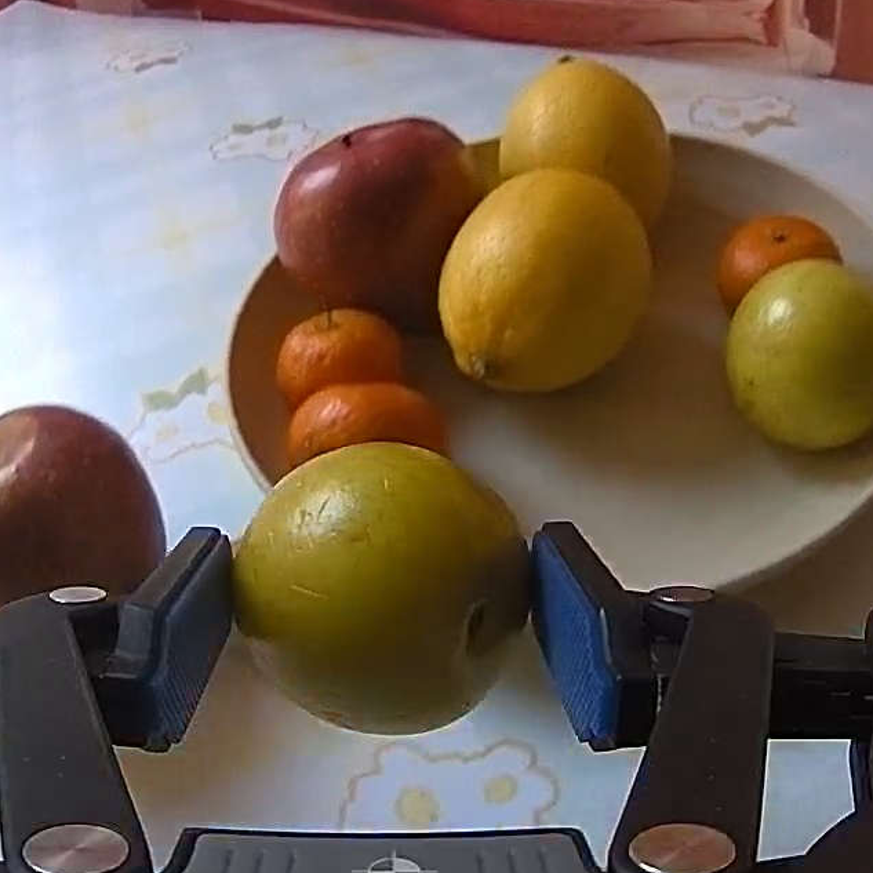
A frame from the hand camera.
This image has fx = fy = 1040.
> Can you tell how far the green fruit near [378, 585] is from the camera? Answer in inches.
about 4.9 in
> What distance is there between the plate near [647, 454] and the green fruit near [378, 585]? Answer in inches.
about 6.1 in
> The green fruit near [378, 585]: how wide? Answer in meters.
about 0.039 m
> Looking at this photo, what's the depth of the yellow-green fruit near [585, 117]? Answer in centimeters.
about 30.2 cm
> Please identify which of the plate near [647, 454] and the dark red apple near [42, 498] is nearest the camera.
the dark red apple
